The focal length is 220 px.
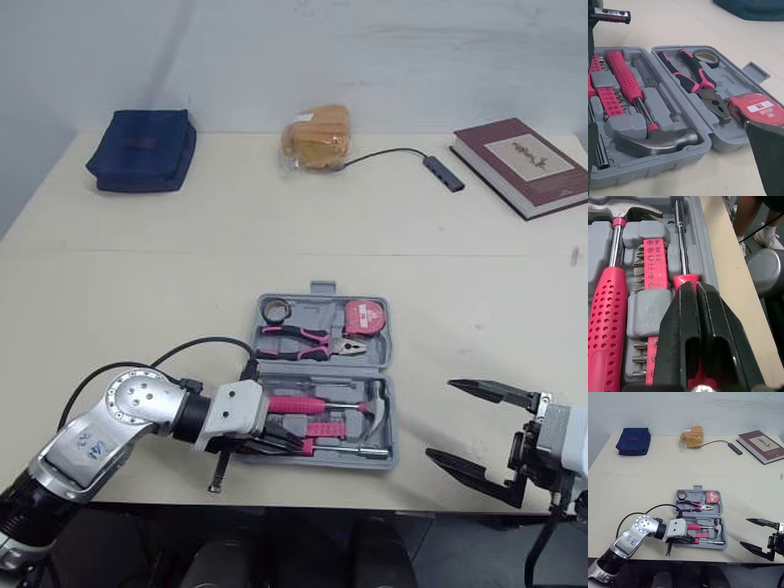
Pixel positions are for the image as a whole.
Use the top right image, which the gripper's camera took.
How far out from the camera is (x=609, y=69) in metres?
0.273

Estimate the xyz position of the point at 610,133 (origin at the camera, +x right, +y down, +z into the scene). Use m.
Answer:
(-0.066, 0.031, 0.181)

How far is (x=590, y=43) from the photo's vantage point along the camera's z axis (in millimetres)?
230

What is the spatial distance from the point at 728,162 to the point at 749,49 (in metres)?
0.323

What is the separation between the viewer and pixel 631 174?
159mm

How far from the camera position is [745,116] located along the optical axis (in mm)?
248

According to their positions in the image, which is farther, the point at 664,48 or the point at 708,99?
the point at 664,48

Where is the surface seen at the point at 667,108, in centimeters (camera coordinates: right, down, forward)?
(-2.0, 1.1, 22.1)

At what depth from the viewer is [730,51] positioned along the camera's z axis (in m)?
0.435

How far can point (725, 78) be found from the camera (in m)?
0.324

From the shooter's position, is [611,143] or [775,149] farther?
[611,143]

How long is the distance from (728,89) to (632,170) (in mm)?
175

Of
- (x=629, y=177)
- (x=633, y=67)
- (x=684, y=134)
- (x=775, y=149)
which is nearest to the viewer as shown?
(x=775, y=149)

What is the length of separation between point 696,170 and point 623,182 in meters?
0.067

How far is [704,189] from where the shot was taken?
18.4 cm

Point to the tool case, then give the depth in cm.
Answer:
(652, 168), 16.7 cm

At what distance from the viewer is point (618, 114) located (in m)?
0.200

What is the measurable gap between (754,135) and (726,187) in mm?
111
